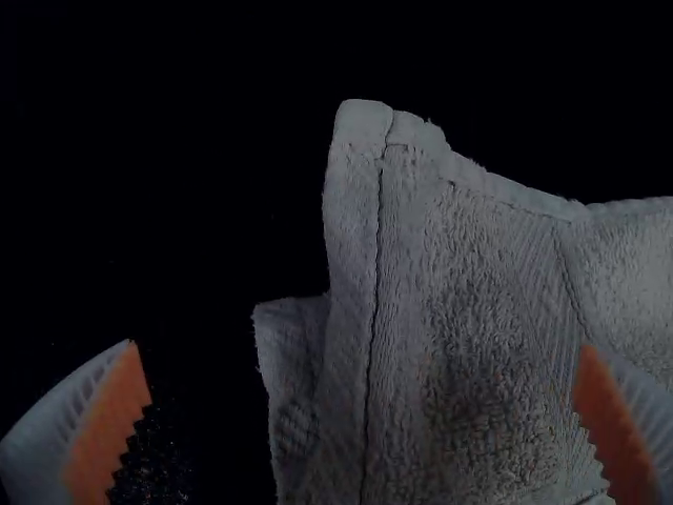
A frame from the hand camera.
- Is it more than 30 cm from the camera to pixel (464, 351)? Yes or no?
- no
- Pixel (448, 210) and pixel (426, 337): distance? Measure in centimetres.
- ~3.7 cm
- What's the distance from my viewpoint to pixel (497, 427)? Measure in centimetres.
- ~15.6 cm
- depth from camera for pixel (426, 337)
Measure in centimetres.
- ~15.6 cm
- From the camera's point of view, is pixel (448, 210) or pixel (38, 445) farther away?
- pixel (448, 210)
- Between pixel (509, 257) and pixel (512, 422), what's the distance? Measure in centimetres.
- ~4.9 cm
